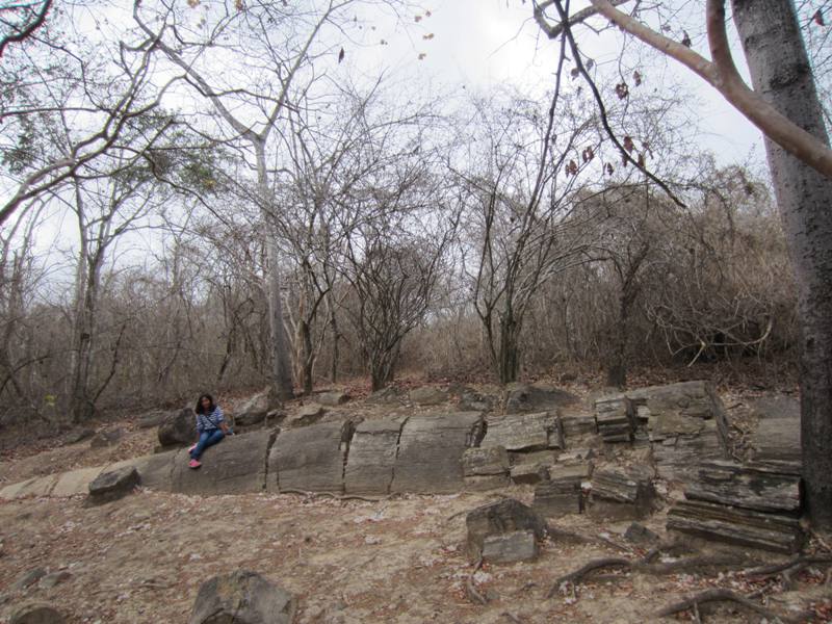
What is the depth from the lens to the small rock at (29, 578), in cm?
483.6
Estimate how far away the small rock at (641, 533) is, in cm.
385.4
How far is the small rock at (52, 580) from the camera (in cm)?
478.5
